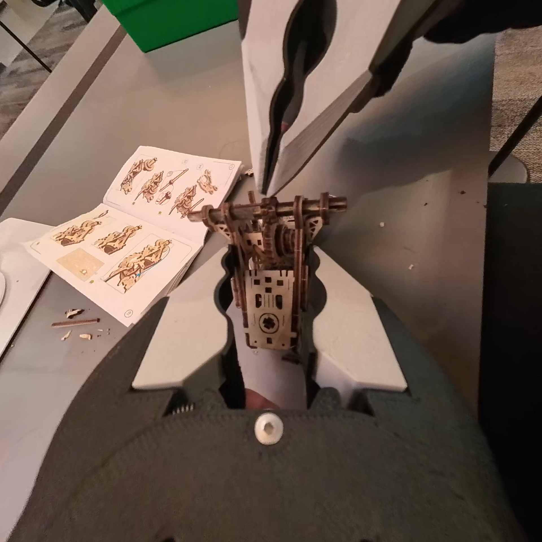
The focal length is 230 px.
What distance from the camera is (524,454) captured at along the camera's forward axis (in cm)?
10.8

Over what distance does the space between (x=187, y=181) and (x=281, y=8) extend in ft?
0.550

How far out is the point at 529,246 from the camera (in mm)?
138

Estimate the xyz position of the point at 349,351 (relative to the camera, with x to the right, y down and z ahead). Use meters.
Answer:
(0.024, 0.025, 0.070)

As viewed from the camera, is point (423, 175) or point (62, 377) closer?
point (423, 175)

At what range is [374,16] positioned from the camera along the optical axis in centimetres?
8.7

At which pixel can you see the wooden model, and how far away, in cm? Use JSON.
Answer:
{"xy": [271, 293], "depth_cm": 13.3}

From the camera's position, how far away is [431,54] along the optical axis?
0.677 ft

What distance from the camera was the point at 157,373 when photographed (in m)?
0.064

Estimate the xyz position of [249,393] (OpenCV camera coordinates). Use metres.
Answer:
(-0.015, 0.083, 0.153)

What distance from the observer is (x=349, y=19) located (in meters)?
0.089

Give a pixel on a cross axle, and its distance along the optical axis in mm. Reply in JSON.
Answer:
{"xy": [293, 206], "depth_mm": 117}

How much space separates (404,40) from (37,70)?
14.570ft

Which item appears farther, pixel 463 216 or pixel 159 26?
pixel 159 26

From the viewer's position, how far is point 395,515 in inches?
1.51

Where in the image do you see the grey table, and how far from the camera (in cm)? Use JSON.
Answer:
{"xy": [176, 117], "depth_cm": 29.2}

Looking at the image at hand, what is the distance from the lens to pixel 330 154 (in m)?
0.202

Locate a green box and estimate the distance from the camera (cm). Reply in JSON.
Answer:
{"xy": [176, 23], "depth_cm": 34.1}

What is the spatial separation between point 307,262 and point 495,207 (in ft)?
0.455

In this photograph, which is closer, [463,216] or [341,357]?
[341,357]

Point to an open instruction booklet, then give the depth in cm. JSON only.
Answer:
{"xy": [117, 240], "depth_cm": 22.4}

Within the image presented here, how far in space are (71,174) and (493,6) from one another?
0.452 m
